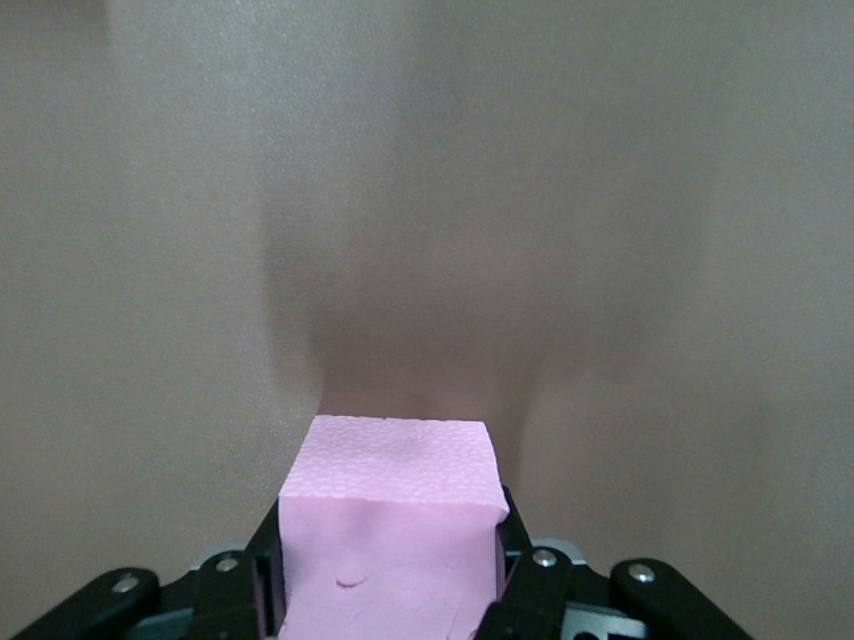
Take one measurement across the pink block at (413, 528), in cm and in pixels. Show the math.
Real span: about 5.0 cm
Opposite edges: (280, 528), (494, 528)
Apparent span = 494 - 280 = 214 px
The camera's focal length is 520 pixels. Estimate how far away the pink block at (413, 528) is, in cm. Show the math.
Distance from the camera = focal length * real span / apparent span = 520 * 5.0 / 214 = 12.1 cm
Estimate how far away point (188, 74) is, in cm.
15.5
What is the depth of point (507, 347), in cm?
18.1
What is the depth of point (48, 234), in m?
0.163
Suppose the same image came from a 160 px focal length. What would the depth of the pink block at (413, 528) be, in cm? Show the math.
Distance from the camera = focal length * real span / apparent span = 160 * 5.0 / 214 = 3.7 cm
